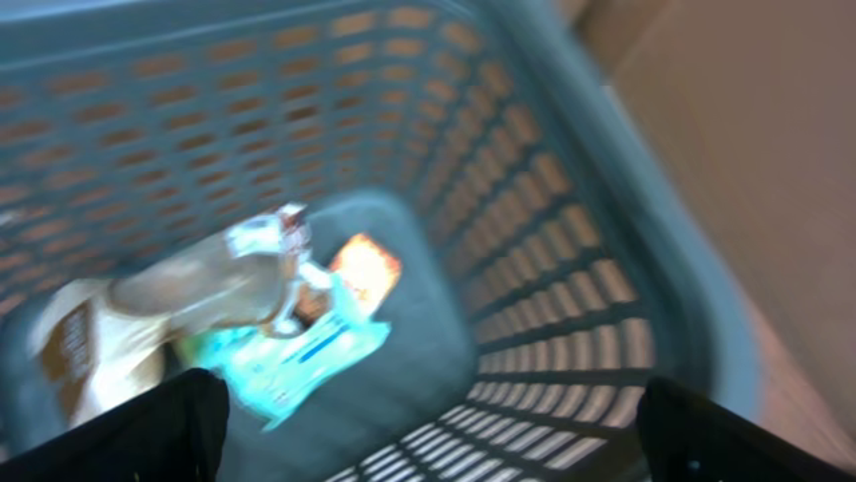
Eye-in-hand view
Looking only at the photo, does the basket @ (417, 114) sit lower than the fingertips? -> no
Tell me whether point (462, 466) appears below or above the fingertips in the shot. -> below
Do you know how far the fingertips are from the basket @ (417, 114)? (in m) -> 0.280
